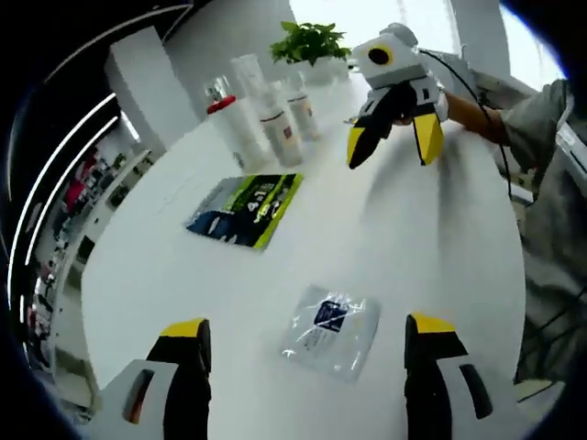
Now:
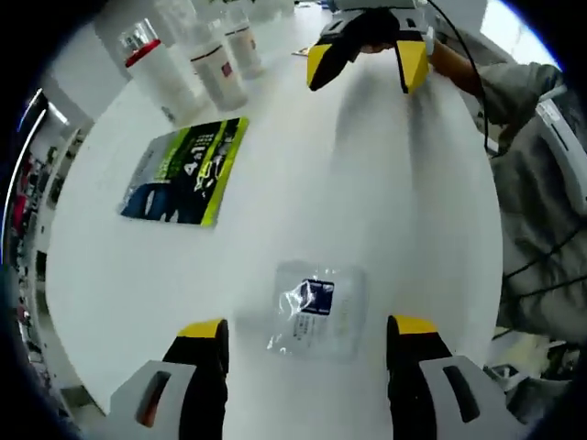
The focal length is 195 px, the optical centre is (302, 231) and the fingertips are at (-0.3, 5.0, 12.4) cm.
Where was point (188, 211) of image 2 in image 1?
[245, 236]
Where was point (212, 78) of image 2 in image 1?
[276, 138]
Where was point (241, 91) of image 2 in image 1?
[299, 152]
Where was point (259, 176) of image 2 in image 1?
[305, 220]
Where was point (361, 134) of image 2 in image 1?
[393, 195]
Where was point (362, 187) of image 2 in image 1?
[388, 235]
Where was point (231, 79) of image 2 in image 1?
[291, 141]
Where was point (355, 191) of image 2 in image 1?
[381, 238]
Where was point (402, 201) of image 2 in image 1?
[423, 247]
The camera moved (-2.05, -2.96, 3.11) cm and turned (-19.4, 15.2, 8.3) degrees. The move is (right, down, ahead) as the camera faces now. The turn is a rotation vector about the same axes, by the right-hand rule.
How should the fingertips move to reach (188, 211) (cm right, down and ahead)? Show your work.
In image 1: (245, 236)
Lens distortion: too large to triangulate
Estimated depth: about 14.7 cm
Right of the camera: about -9.8 cm
Down from the camera: about -1.8 cm
From the fingertips = (right, down, depth) - fingertips = (-9.8, -1.8, 14.7) - (-0.3, 5.0, 12.4) = (-9.5, -6.8, 2.3) cm
Would closing now pinch that exact spot? no
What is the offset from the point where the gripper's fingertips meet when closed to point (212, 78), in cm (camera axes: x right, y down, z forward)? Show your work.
In image 1: (276, 138)
Lens distortion: too large to triangulate
Estimated depth: about 13.1 cm
Right of the camera: about -8.9 cm
Down from the camera: about -15.1 cm
From the fingertips = (right, down, depth) - fingertips = (-8.9, -15.1, 13.1) - (-0.3, 5.0, 12.4) = (-8.6, -20.1, 0.7) cm
Would closing now pinch that exact spot? no
